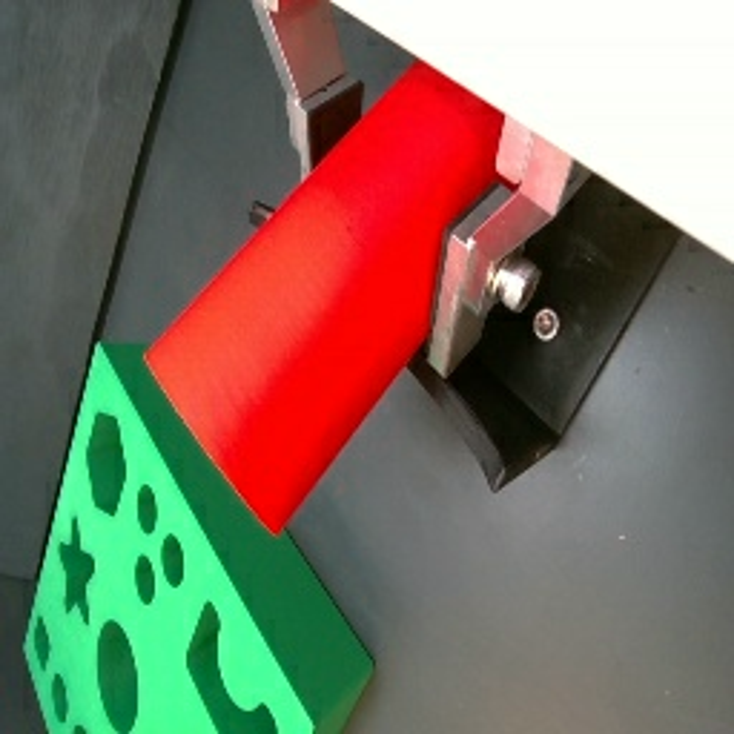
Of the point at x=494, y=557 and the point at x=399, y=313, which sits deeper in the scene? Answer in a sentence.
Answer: In this photo, of the point at x=494, y=557 and the point at x=399, y=313, the more distant one is the point at x=494, y=557.
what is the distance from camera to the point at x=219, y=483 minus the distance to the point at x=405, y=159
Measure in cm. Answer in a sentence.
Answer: Subtracting the depth of the point at x=405, y=159 from that of the point at x=219, y=483 gives 14.5 cm.
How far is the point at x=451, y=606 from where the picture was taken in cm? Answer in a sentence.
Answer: Looking through the camera, the point at x=451, y=606 is about 20.7 cm away.
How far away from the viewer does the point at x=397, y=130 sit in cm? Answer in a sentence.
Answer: The distance between the lens and the point at x=397, y=130 is 12.2 cm.
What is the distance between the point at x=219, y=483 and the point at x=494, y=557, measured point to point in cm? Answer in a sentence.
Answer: distance from the point at x=219, y=483 to the point at x=494, y=557 is roughly 15.8 cm
